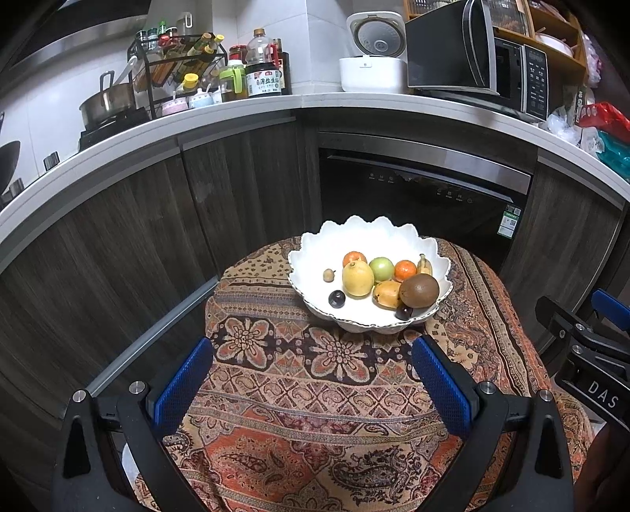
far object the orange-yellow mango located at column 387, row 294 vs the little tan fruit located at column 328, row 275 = little tan fruit
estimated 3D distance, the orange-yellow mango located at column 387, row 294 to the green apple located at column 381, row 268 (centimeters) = 5.8
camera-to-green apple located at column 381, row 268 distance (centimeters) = 41.5
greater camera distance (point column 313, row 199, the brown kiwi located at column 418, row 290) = point column 313, row 199
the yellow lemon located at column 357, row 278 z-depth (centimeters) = 38.6
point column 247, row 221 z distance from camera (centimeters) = 60.1
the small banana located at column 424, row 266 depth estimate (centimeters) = 40.1
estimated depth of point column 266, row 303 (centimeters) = 42.9
